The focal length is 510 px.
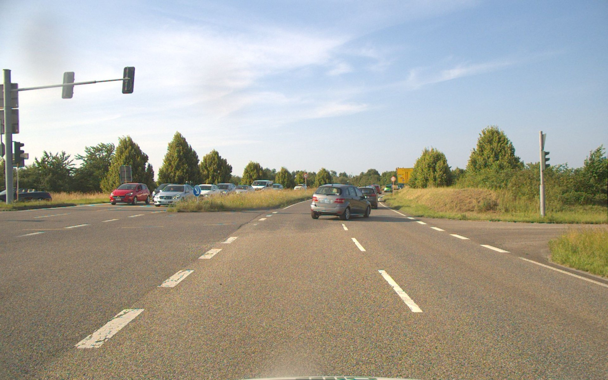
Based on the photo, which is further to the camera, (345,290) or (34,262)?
(34,262)

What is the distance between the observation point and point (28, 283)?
25.3 ft

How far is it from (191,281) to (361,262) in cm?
364

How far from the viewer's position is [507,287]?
806 centimetres

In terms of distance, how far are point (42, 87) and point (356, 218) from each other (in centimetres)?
1859

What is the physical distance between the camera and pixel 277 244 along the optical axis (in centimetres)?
1327

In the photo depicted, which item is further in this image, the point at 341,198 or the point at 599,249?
the point at 341,198

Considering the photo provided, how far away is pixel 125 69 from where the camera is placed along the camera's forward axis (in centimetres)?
2795

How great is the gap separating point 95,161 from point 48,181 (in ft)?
32.2

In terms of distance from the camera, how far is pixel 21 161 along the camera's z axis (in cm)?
2866

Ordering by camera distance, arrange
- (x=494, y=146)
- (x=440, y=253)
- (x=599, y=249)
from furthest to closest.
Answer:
(x=494, y=146) → (x=440, y=253) → (x=599, y=249)

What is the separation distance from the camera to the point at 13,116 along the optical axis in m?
28.7

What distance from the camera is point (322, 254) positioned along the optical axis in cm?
1152

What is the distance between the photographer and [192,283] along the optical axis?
7.96 m

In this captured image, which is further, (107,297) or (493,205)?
(493,205)

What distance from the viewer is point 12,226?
1772 centimetres

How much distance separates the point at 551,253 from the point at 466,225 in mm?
8367

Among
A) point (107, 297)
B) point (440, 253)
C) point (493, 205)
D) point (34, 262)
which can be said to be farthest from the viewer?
point (493, 205)

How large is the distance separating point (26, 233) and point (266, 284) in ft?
35.9

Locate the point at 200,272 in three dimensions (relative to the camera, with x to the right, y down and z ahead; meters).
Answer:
(-1.91, 1.44, 9.01)

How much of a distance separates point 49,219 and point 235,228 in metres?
9.01

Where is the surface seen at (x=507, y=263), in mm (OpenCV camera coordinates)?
(4171, 1532, 10726)

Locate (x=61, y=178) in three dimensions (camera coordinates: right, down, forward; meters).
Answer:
(-35.43, -1.21, 73.20)
